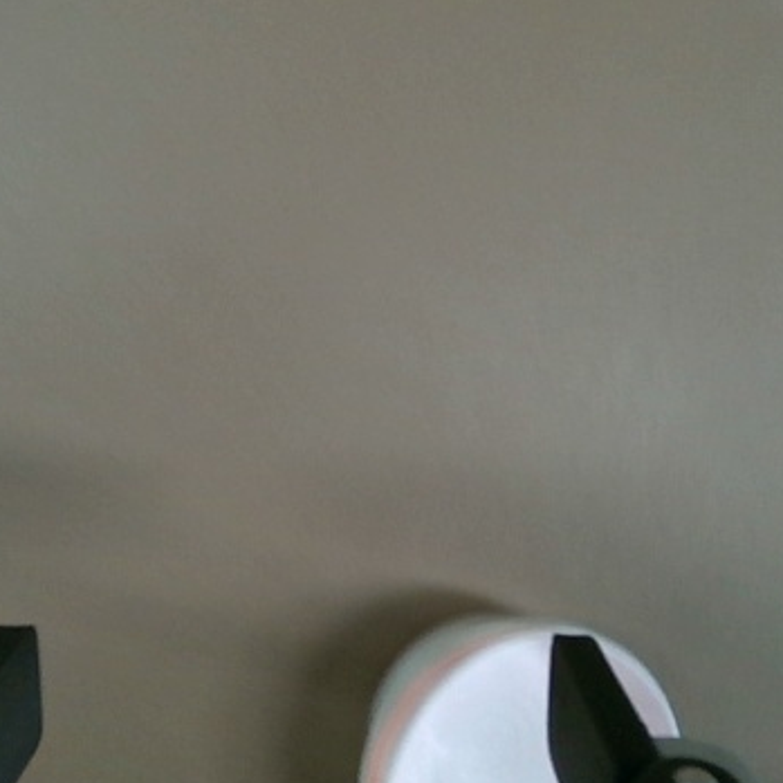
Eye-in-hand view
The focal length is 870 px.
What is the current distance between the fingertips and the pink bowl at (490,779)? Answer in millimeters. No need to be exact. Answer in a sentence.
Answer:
I'd put it at 200 mm.
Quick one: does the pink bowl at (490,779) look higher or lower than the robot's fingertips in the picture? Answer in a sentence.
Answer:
In the picture, the pink bowl at (490,779) appears lower than the robot's fingertips.
